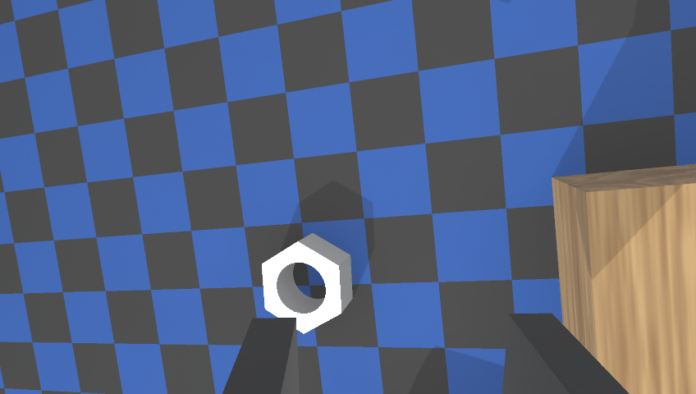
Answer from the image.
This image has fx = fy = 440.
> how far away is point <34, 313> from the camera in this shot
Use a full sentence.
Point <34, 313> appears at a camera distance of 18.6 cm.
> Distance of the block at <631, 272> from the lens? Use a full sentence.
The z-distance from the camera to the block at <631, 272> is 8.8 cm.
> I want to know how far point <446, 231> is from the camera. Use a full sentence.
The depth of point <446, 231> is 13.5 cm.
